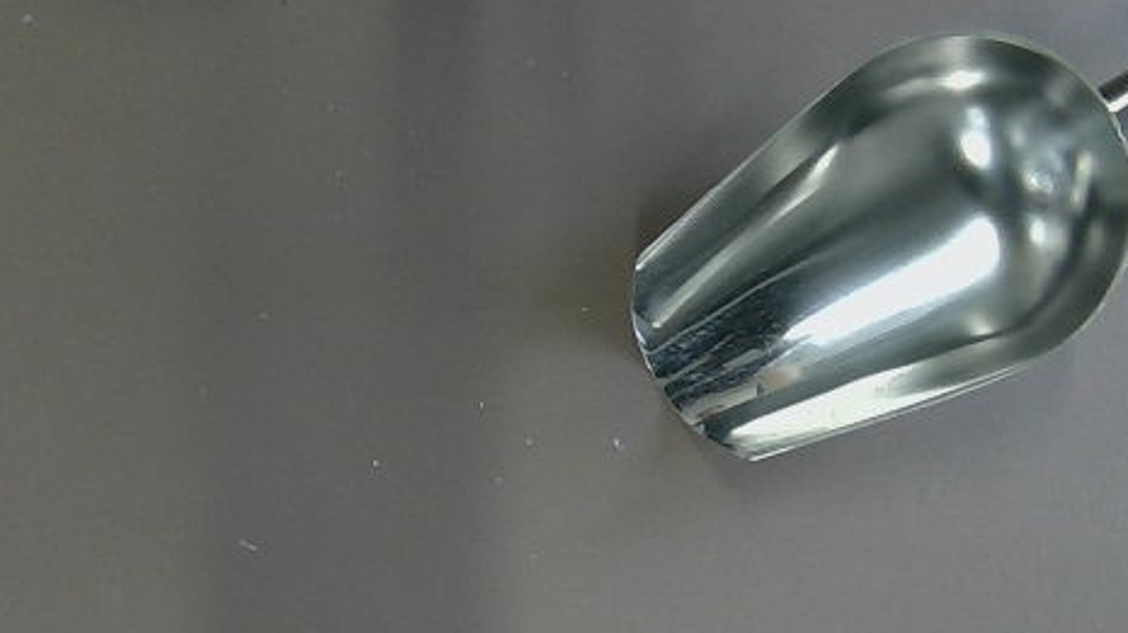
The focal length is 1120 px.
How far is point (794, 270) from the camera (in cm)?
33.0
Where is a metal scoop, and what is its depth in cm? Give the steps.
Position in the image: (901, 234)
Opposite edges: (962, 38), (1118, 272)
Apparent span = sqrt((1118 - 962)^2 + (272 - 38)^2) = 281 px
Physical span: about 8.0 cm
Depth = focal length * physical span / apparent span = 1120 * 8.0 / 281 = 31.9 cm
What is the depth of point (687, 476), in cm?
35.3
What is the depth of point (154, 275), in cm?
34.5
